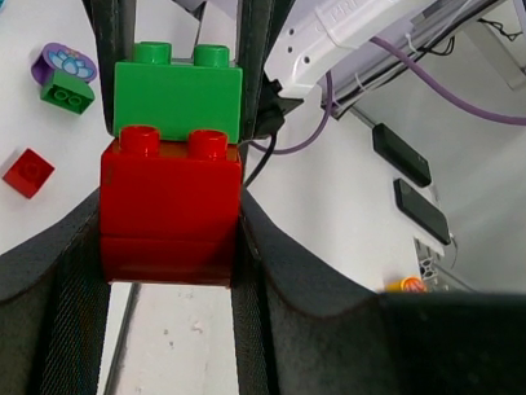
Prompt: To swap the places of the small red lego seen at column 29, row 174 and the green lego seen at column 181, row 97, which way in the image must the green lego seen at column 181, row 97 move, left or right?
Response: left

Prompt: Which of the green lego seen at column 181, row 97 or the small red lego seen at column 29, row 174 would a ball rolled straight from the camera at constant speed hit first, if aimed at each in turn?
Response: the green lego

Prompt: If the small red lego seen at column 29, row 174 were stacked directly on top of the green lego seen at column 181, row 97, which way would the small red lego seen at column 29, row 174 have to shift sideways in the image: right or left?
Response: right

